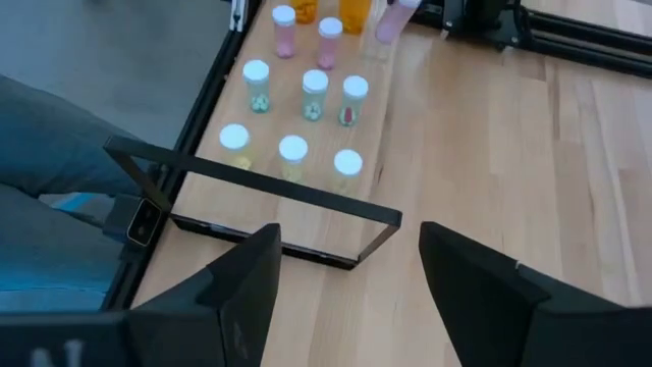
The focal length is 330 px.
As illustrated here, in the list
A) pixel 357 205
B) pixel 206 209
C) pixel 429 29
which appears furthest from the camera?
pixel 429 29

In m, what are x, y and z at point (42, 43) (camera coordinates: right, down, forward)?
(-1.277, -0.624, 1.471)

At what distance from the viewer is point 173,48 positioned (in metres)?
1.518

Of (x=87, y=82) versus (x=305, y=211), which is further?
(x=87, y=82)

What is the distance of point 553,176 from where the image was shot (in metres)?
0.454

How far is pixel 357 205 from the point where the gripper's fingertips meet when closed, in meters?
0.108

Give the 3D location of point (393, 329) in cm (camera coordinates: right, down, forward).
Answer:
(7.4, 16.1, 35.8)

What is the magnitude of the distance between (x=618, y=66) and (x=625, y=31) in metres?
0.078

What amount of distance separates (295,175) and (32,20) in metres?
1.914

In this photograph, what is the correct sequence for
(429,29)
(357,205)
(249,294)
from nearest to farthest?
(249,294) → (357,205) → (429,29)

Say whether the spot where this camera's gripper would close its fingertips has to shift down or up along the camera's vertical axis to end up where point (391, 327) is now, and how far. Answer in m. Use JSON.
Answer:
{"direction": "down", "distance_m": 0.140}

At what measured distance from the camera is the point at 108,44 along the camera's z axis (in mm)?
1499

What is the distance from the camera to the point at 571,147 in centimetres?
47.6

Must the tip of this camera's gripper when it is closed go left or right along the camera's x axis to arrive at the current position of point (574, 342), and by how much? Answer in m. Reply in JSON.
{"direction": "right", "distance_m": 0.030}

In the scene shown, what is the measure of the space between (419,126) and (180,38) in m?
1.480

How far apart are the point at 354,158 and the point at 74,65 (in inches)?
65.77

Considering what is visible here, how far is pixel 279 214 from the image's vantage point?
1.145 ft

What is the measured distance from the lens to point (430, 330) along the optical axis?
14.19 inches

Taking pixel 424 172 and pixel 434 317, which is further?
pixel 424 172

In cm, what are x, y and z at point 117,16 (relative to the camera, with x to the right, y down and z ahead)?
(-99.9, -79.3, 156.8)

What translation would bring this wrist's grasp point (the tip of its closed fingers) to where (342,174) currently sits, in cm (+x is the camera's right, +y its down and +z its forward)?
(0.5, -2.5, 19.7)

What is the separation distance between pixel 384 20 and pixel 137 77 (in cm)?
144.4

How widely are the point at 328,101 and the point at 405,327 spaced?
27.9 cm

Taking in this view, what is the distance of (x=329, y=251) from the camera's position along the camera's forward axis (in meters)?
0.339

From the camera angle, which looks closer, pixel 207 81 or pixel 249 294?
pixel 249 294

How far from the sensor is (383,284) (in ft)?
1.234

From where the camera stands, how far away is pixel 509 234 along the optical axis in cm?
41.4
